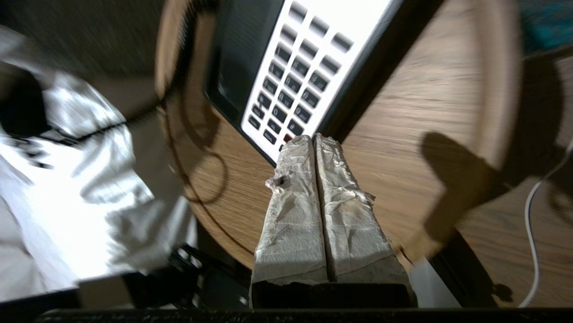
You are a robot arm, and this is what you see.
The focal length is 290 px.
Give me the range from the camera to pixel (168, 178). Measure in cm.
Its depth is about 77.7 centimeters.
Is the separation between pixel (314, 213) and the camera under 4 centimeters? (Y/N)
N
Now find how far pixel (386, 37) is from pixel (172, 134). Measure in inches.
~13.1 inches
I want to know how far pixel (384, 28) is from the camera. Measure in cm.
Maybe 17.7 centimeters.
